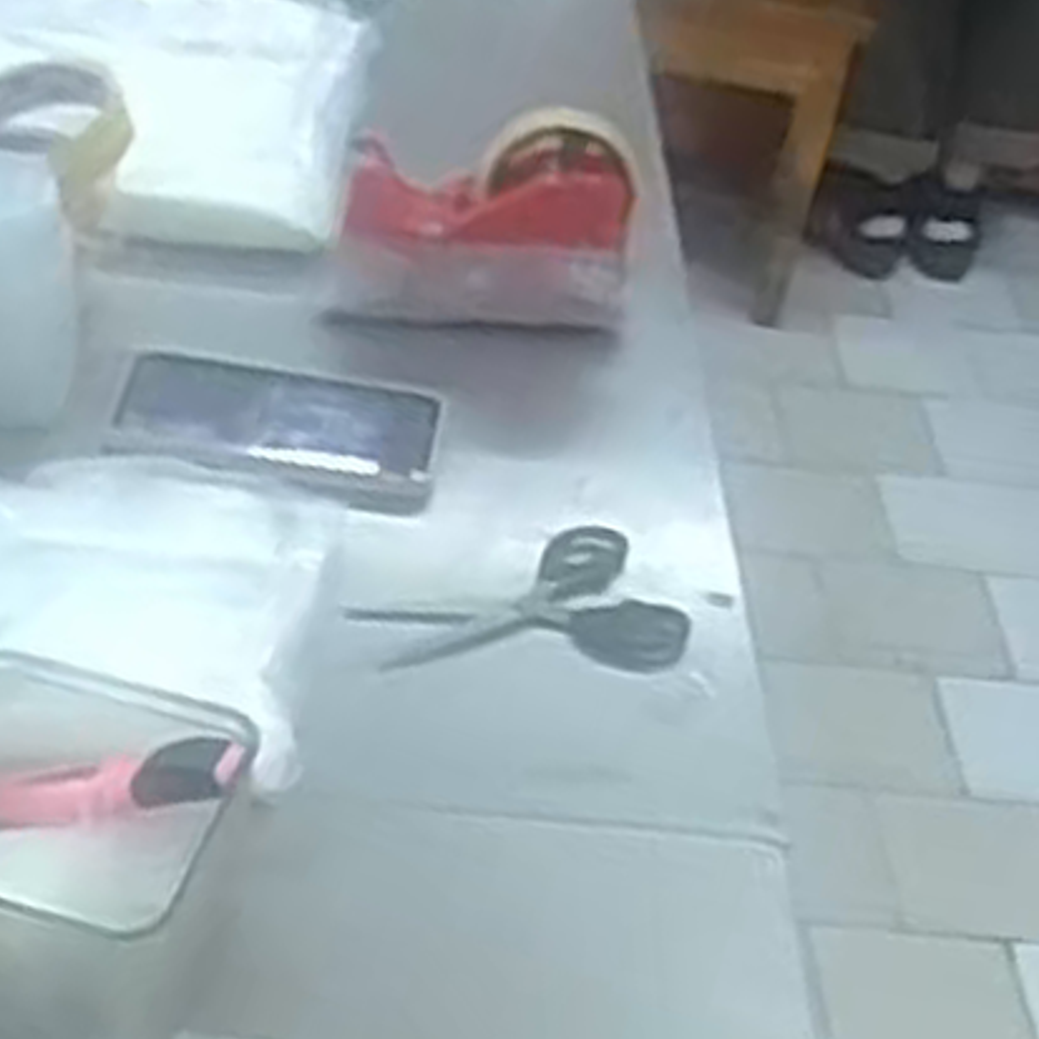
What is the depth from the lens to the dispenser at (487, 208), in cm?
105.0
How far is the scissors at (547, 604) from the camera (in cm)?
88.7
